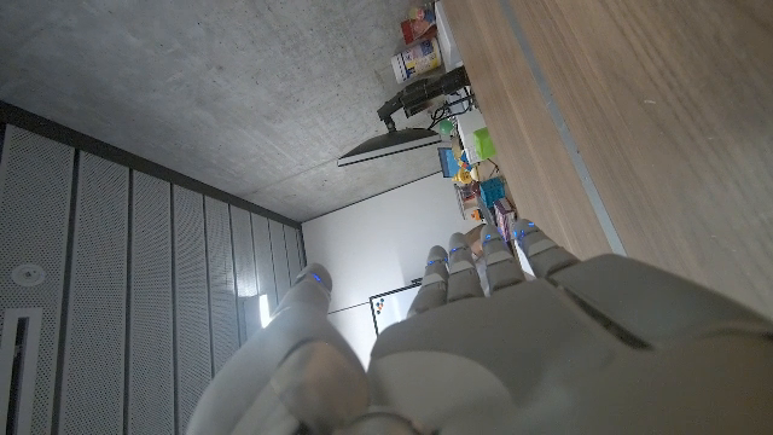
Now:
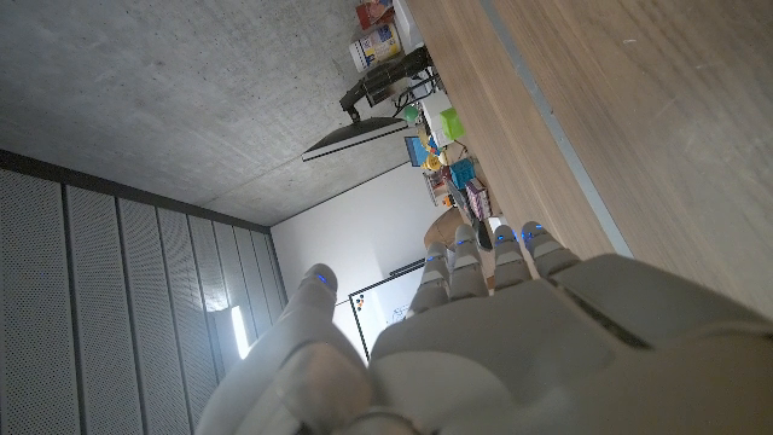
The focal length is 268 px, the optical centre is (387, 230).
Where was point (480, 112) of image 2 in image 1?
[511, 138]
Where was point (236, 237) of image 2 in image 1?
[270, 230]
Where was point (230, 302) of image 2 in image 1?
[258, 290]
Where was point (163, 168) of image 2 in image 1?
[213, 161]
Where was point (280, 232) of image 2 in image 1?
[311, 229]
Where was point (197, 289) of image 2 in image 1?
[231, 274]
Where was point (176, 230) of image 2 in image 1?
[219, 218]
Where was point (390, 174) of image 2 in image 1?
[421, 182]
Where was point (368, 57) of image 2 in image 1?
[409, 69]
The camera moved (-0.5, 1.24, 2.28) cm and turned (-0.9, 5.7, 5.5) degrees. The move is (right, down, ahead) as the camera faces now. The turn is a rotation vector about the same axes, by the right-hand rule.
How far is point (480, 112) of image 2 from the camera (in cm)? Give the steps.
Same point in image 1: (511, 138)
Lens distortion: small, but non-square pixels can throw off triangulation
Depth by eye ≈ 44.2 cm
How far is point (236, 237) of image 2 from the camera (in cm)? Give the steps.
Same point in image 1: (270, 230)
Lens distortion: small
With the camera's turn undone = (270, 230) rotated by (0.9, -5.7, -5.5) degrees = (237, 239)
Shift in y = 239 − 237 = 2 px, too small to triangulate
Depth by eye ≈ 205.2 cm
